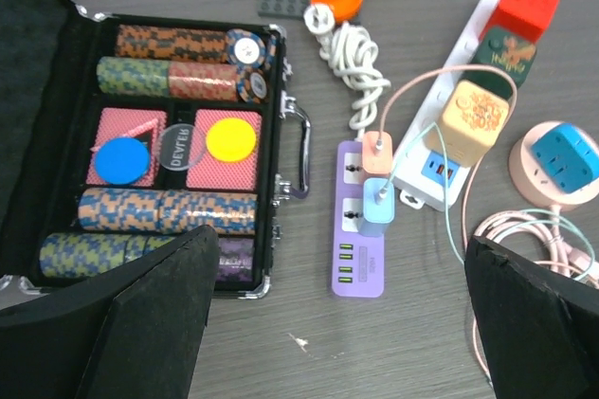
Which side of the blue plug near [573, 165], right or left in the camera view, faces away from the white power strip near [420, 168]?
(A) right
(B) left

A

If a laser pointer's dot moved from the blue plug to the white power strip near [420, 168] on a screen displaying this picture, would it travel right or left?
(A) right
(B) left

B

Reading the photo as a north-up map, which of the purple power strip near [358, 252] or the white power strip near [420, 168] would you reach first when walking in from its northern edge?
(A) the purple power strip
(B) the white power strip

B

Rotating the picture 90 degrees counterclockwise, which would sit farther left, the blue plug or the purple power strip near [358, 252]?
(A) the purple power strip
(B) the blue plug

B

